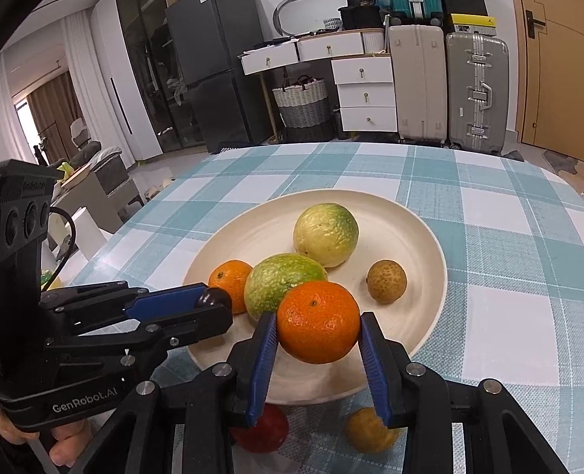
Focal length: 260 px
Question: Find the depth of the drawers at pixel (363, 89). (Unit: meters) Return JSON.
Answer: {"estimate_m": 1.40}

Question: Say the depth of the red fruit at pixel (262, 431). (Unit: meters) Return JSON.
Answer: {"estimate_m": 0.11}

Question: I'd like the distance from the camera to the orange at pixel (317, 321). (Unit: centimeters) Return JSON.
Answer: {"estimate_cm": 11}

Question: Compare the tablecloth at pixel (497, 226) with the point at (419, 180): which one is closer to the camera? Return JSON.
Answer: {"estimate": "tablecloth at pixel (497, 226)"}

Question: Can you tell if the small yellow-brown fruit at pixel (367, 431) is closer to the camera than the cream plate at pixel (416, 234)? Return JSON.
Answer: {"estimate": true}

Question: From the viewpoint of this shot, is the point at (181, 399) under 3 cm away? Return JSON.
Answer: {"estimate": false}

